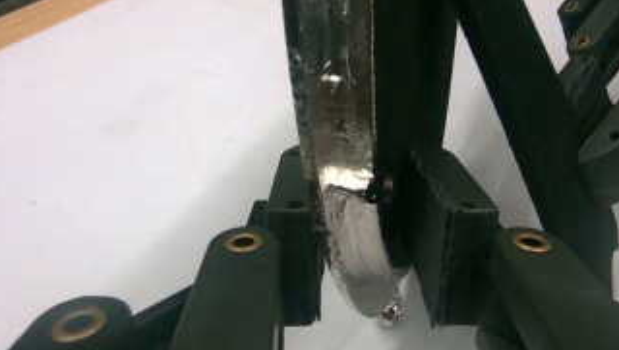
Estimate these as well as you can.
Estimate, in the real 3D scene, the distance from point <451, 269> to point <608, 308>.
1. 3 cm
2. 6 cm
1
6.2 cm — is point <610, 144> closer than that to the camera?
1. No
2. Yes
1
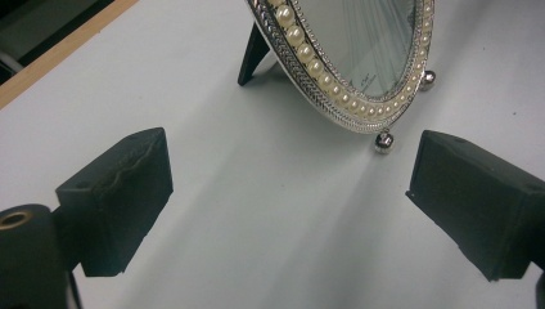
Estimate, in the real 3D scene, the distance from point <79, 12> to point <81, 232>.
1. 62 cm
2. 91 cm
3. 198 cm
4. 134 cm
3
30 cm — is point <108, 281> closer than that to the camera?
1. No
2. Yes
2
